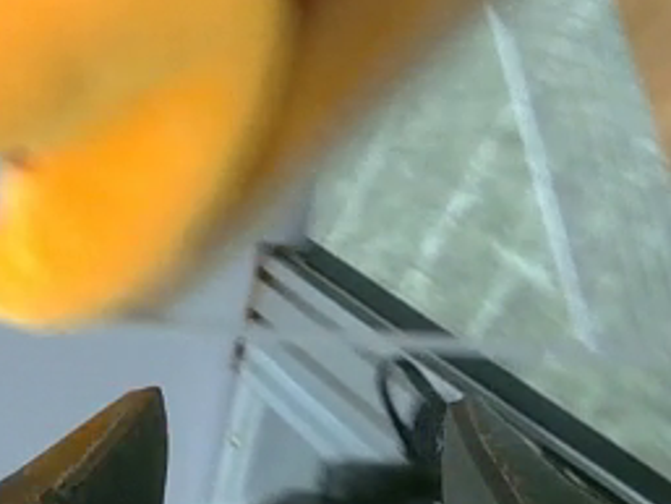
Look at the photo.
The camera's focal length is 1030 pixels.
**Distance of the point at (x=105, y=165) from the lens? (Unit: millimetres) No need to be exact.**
183

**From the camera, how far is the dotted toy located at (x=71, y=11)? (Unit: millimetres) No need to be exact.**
149

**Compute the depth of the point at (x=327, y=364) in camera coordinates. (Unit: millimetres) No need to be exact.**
631

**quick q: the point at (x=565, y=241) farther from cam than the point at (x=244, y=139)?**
yes

